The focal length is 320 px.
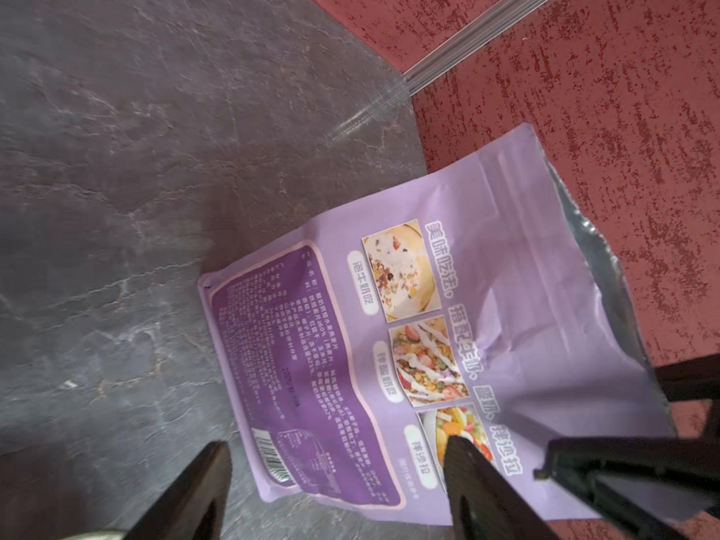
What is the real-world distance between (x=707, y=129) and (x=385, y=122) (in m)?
0.426

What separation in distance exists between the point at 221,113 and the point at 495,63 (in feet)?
1.787

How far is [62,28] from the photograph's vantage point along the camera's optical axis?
20.2 centimetres

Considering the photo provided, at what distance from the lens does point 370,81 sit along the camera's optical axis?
20.91 inches

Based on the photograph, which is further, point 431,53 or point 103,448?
point 431,53

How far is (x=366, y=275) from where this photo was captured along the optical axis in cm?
16.8

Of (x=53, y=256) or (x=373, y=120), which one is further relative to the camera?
(x=373, y=120)

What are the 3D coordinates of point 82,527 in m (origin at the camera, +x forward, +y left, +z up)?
(0.160, 0.145, -0.126)

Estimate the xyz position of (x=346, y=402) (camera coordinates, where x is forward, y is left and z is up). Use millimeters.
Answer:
(177, 8, -67)

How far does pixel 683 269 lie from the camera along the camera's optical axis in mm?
479

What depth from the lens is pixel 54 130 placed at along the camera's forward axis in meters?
0.187

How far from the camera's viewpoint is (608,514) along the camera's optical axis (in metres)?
0.125

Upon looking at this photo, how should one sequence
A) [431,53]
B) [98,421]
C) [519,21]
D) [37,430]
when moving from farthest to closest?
[431,53] → [519,21] → [98,421] → [37,430]

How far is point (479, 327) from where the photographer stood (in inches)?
5.96

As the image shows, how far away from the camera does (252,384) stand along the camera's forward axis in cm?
21.2

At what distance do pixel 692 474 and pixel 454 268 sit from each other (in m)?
0.097

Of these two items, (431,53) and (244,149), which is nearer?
(244,149)

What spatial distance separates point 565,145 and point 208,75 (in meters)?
0.543

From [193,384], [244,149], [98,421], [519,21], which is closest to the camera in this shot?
[98,421]

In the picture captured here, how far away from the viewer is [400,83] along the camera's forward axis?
2.051ft

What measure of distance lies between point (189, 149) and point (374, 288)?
0.197 meters

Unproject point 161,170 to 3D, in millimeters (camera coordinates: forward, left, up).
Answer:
(234, 149, 69)

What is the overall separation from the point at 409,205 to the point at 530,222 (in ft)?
0.172
